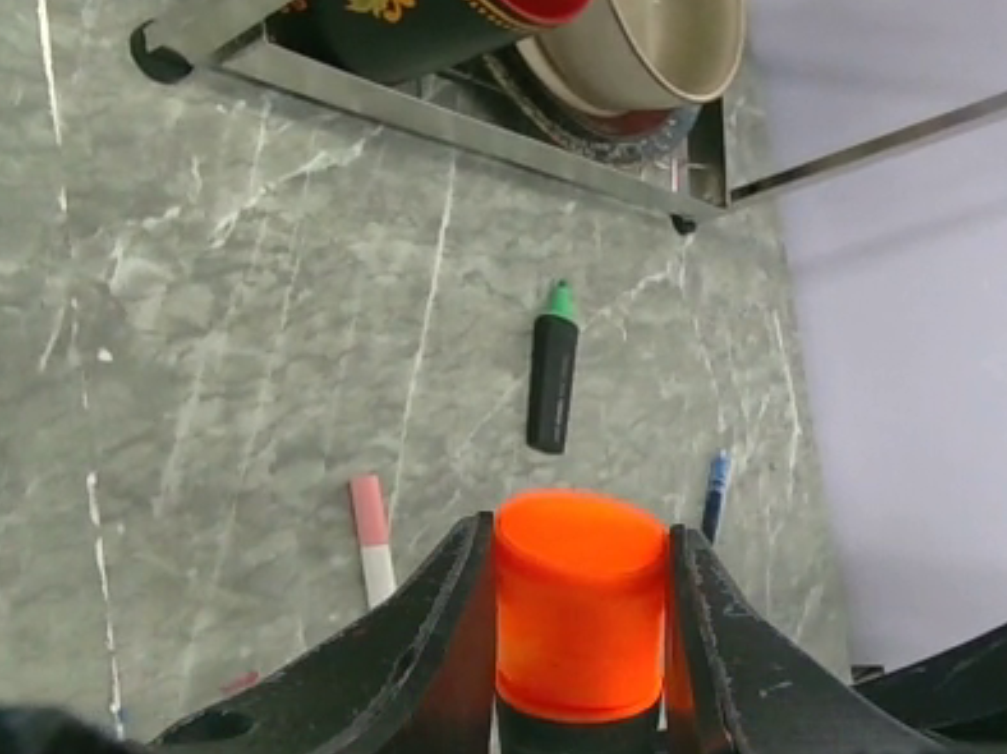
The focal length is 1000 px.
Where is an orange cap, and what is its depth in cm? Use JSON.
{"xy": [578, 555], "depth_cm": 14.5}
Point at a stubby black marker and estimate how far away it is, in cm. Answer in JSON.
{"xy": [558, 325], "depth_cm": 54.9}
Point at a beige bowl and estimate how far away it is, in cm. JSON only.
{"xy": [660, 37], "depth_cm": 58.8}
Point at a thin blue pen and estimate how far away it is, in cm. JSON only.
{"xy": [722, 461], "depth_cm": 69.2}
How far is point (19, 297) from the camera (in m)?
0.332
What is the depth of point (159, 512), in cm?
36.1
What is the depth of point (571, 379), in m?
0.554
